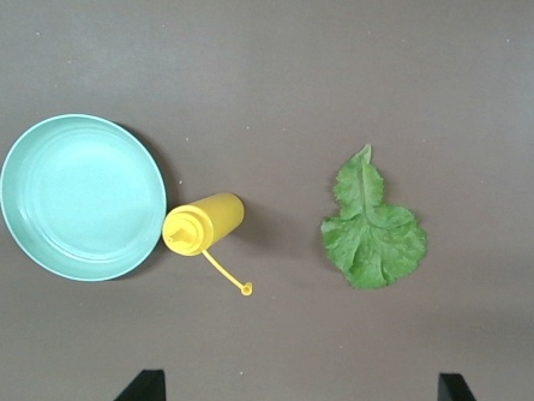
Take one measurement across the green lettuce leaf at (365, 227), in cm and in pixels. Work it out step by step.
True size ≈ 14.1 cm
Edge pixels: (336, 180), (397, 278)
Size in pixels = √((397 − 336)² + (278 − 180)²) = 115 px
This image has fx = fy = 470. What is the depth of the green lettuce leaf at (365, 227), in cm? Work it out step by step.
Distance = focal length × true size / size in pixels = 470 × 14.1 / 115 = 57.6 cm
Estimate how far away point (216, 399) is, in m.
0.61
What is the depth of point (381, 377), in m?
0.60
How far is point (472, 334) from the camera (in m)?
0.58
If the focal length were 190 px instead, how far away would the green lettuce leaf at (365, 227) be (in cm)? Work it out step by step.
Distance = focal length × true size / size in pixels = 190 × 14.1 / 115 = 23.3 cm
